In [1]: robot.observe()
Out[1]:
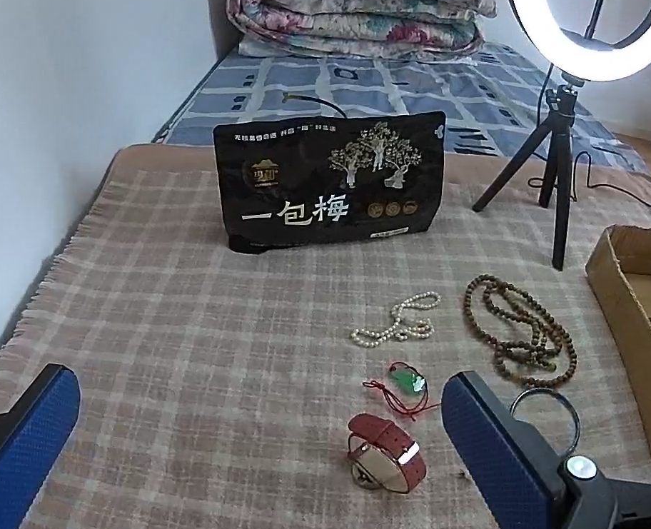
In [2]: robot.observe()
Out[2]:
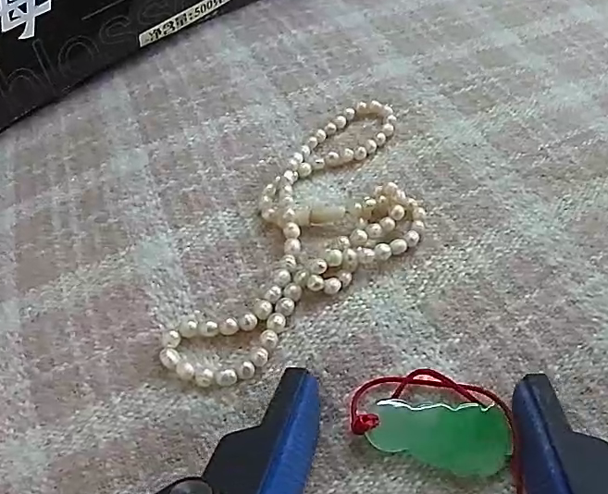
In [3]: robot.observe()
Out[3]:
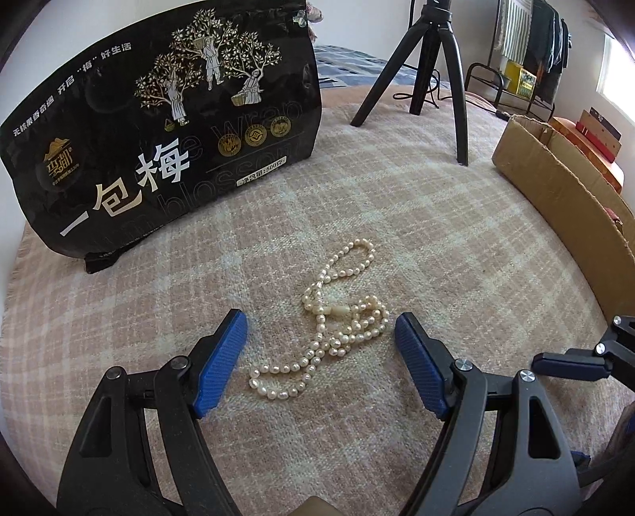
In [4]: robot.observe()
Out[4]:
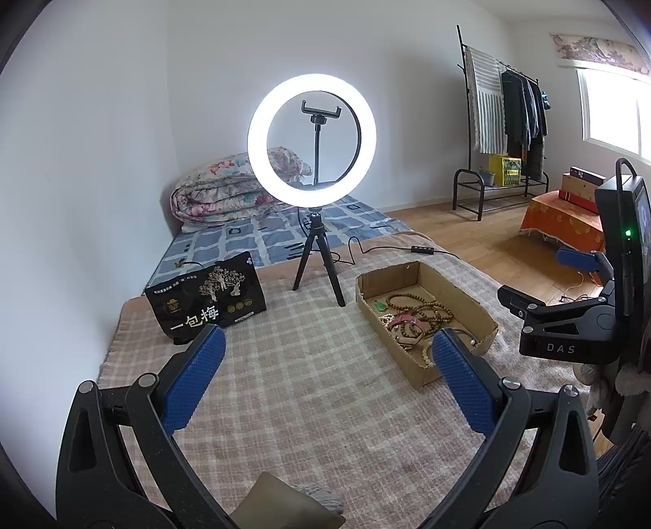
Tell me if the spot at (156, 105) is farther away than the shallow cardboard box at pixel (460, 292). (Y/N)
Y

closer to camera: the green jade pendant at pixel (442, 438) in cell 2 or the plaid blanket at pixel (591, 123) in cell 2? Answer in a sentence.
It's the green jade pendant.

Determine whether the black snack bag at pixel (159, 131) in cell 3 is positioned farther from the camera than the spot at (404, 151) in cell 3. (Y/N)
N

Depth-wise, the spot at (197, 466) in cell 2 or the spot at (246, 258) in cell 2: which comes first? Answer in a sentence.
It looks like the spot at (197, 466) in cell 2 is nearer.

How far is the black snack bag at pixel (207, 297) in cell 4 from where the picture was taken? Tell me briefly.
Maybe 47.0 centimetres.

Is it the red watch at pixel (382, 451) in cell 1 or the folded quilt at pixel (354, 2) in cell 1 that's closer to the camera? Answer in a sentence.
The red watch sits closer.

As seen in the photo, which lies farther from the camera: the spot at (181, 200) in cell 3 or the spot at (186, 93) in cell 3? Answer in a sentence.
The spot at (181, 200) in cell 3 is further away.

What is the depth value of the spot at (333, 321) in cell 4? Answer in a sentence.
Its depth is about 49.7 centimetres.

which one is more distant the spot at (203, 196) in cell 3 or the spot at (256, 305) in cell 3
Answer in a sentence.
The spot at (203, 196) in cell 3 is further away.

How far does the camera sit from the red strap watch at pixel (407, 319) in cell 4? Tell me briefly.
Estimated at 38.8 centimetres.

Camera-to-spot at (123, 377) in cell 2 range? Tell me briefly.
Approximately 13.1 centimetres.

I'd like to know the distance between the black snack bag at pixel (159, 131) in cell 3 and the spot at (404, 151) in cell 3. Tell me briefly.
Roughly 21.6 centimetres in a straight line.

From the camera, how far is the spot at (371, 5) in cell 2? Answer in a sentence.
The depth is 22.7 centimetres.

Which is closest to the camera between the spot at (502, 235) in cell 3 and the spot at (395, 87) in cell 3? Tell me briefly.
the spot at (502, 235) in cell 3

